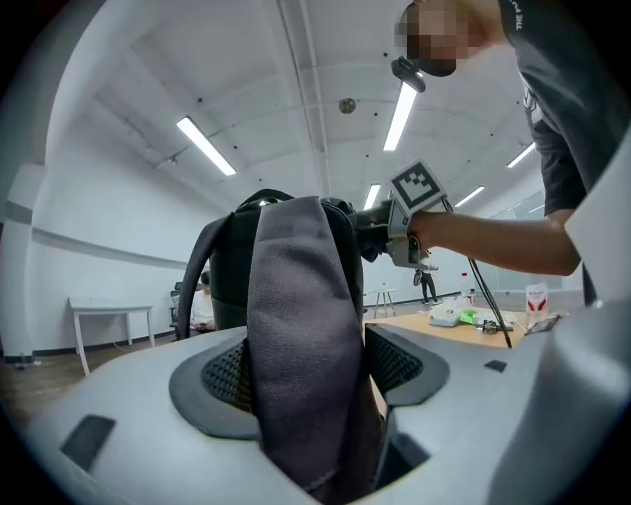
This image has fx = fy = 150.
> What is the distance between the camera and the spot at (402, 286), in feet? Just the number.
14.1
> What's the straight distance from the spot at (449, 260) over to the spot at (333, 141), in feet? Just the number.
16.8
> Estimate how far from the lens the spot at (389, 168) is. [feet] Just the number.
10.9
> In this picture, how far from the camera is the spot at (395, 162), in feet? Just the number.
10.2
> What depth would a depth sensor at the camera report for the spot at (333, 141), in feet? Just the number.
8.4
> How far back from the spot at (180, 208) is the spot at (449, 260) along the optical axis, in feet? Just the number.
5.5
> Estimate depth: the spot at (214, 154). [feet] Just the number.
5.7
